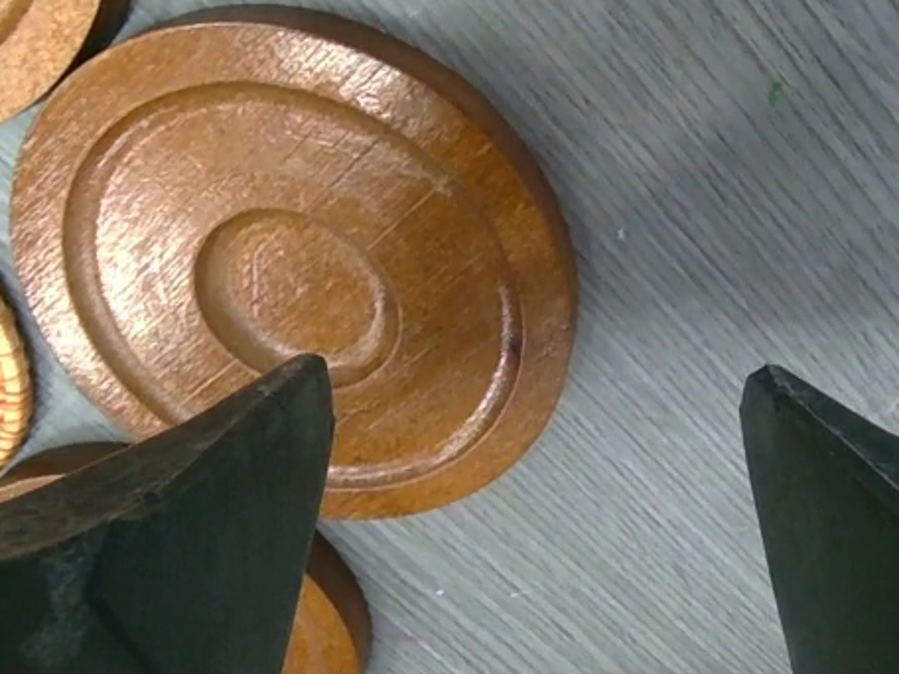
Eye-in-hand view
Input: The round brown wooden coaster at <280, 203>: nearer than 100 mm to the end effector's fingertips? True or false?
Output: true
